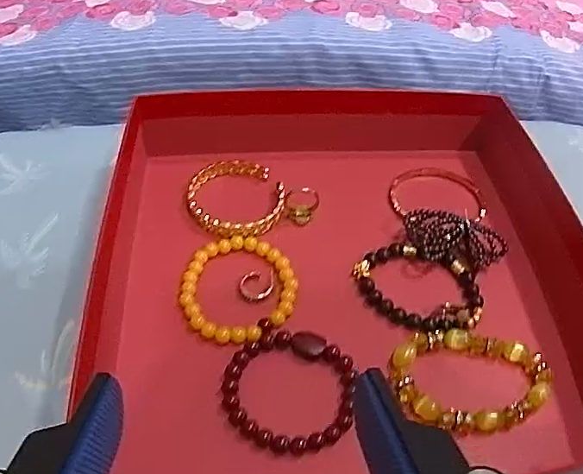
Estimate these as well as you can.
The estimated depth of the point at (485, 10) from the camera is 45.6 centimetres.
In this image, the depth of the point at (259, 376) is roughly 24.0 centimetres.
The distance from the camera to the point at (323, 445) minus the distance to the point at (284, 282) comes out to -5.8 centimetres.
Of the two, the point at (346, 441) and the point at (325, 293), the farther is the point at (325, 293).
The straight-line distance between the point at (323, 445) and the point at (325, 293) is 8.5 centimetres.
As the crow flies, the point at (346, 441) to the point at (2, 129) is 37.0 centimetres.
